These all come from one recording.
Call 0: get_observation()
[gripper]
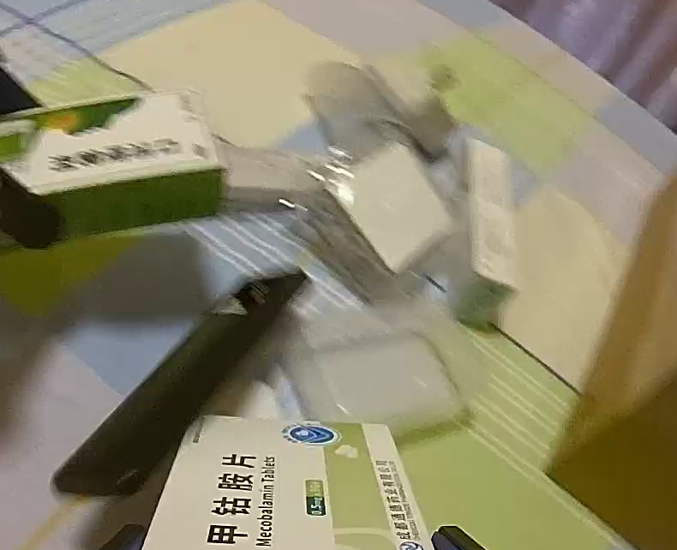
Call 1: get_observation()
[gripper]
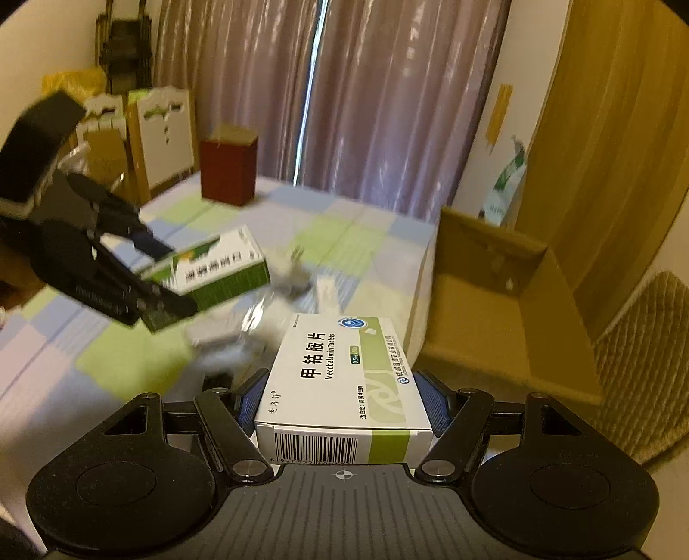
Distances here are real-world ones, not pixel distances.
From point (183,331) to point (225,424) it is 14.3 inches.
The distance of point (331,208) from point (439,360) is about 20.5 inches.
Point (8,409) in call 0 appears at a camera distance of 9.4 inches.
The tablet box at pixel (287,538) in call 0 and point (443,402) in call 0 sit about 8.3 inches from each other.
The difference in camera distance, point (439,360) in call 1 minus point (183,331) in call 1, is -5.0 inches.
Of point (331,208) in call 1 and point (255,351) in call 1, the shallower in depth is point (255,351) in call 1.
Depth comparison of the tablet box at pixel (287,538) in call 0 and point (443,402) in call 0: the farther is point (443,402) in call 0.
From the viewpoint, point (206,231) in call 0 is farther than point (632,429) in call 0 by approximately 2.8 inches.
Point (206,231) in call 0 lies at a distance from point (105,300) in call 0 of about 2.8 inches.
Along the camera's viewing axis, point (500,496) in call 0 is 11.5 inches out.
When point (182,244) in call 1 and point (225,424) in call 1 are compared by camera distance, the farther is point (182,244) in call 1.
